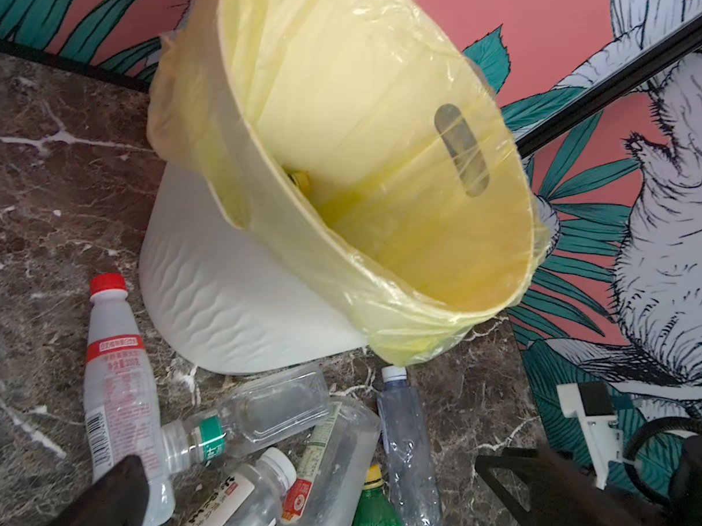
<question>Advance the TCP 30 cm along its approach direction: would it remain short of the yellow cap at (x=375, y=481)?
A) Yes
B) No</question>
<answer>B</answer>
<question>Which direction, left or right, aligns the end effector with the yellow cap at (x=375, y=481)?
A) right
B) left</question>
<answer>A</answer>
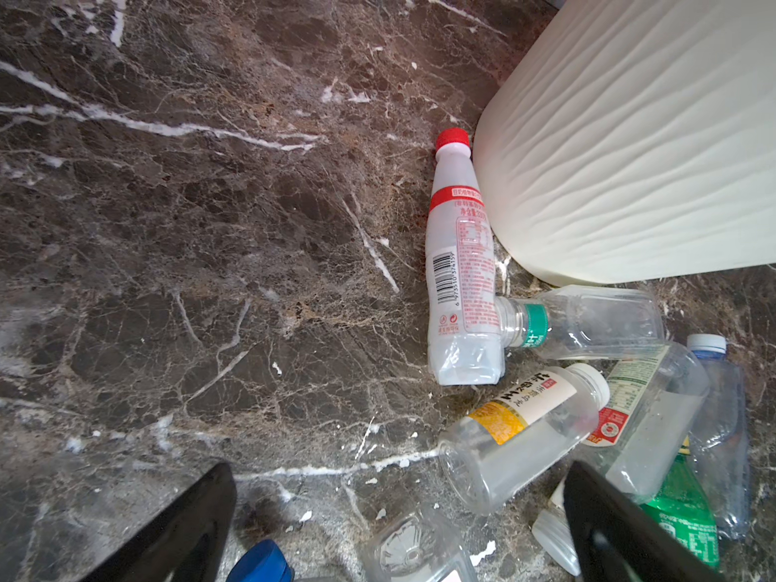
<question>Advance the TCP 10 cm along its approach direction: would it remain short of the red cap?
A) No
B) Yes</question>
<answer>B</answer>
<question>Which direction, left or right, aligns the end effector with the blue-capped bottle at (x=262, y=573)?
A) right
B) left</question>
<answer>B</answer>
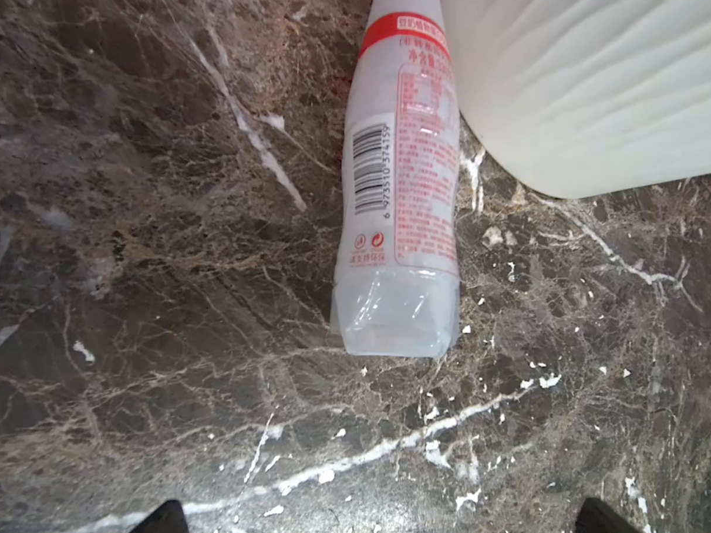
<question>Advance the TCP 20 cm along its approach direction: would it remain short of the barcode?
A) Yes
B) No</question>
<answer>B</answer>
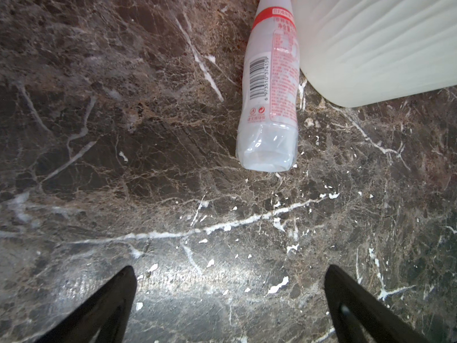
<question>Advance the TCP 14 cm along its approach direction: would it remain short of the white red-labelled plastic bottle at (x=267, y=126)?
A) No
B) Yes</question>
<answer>A</answer>
